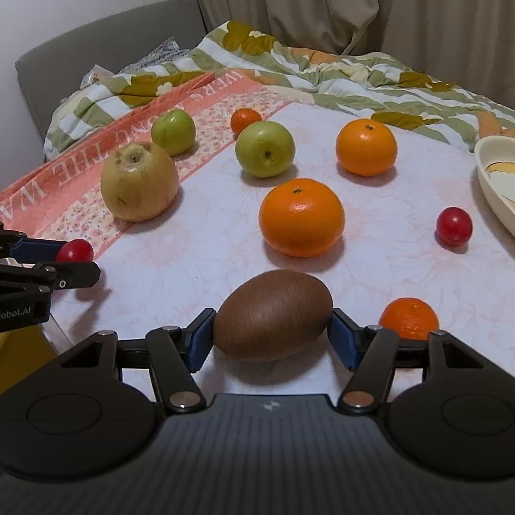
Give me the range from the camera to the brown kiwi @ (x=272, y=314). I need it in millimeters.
121mm.
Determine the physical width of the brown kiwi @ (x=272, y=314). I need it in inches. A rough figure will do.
2in.
